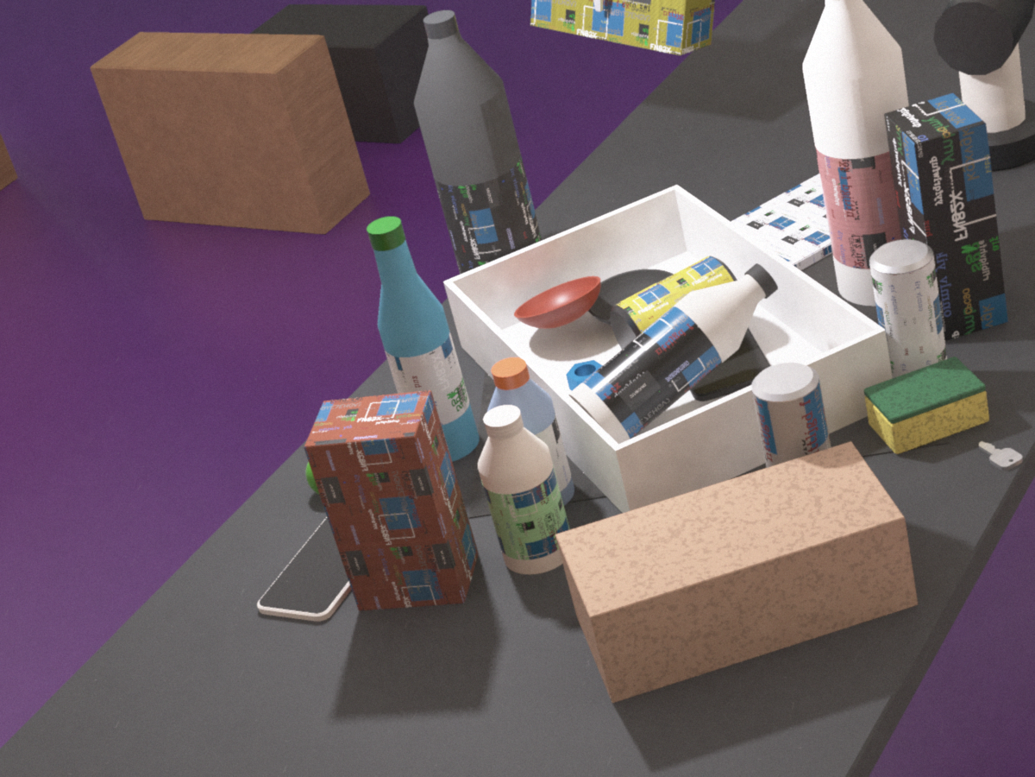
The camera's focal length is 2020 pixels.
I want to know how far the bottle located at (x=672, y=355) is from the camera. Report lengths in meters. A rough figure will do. 1.7 m
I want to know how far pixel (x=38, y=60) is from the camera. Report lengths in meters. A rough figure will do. 5.6 m
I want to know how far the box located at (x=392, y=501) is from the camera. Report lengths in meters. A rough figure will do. 1.6 m
